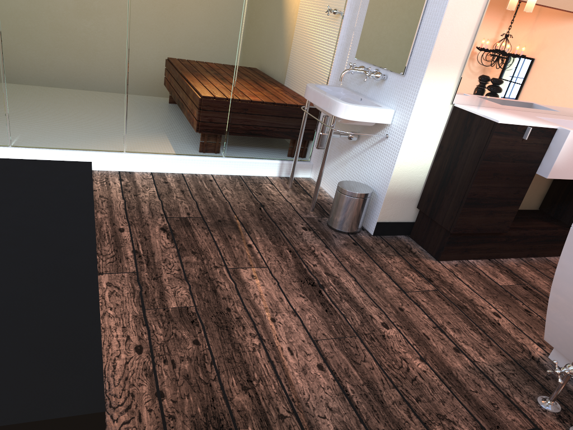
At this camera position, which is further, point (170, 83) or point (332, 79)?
point (332, 79)

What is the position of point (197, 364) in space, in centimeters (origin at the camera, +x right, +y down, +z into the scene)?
(-32, 47, 181)

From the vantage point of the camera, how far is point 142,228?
8.77 feet

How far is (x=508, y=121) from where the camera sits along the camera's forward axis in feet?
8.17

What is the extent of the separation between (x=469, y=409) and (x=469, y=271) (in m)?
1.17

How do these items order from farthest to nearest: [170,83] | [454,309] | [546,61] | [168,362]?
[170,83] → [546,61] → [454,309] → [168,362]

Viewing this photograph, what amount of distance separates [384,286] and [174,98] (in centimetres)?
185

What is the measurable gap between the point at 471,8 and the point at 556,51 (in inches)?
26.2

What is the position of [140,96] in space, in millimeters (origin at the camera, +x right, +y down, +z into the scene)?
(-945, -892, 3201)

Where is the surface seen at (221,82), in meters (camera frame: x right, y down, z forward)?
(-0.44, -1.02, 3.33)

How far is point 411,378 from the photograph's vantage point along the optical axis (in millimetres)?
1934

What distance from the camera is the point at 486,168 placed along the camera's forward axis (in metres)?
2.61

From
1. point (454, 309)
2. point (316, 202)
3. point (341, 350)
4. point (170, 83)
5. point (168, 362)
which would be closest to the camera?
point (168, 362)

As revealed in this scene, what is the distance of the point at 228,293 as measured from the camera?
2.25 m

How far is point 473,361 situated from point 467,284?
70 cm

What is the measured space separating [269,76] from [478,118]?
57.9 inches

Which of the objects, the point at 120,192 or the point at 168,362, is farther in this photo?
the point at 120,192

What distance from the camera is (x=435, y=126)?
282cm

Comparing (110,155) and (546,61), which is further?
(110,155)

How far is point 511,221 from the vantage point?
2902mm

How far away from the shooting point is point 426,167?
2.95m

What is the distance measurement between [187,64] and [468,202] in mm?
1940

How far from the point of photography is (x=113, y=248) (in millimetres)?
2431
